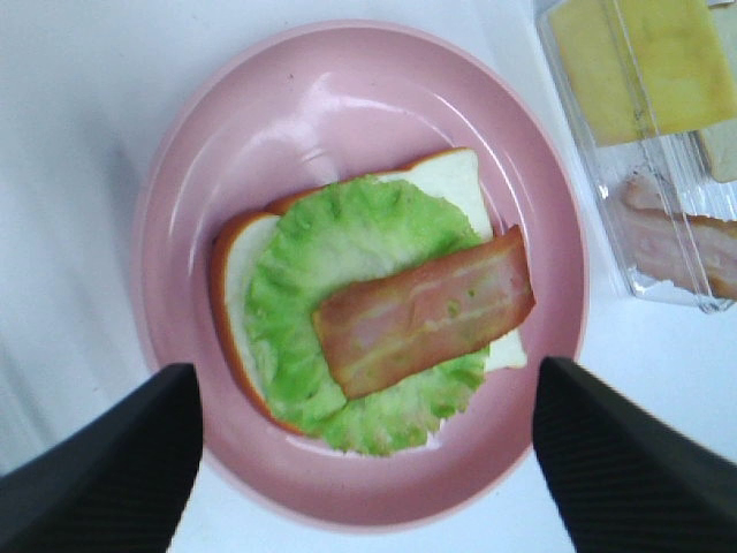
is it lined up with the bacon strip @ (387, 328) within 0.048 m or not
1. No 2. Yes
2
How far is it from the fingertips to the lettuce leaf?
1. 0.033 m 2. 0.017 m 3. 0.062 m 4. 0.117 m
4
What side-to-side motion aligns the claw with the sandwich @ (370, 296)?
0.003 m to the right
